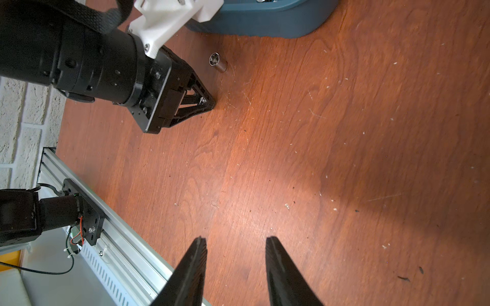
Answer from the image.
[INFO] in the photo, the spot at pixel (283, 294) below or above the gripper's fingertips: below
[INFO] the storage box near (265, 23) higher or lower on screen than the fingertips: higher
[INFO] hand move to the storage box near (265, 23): 2.6 centimeters right, 11.8 centimeters up, 14.7 centimeters forward
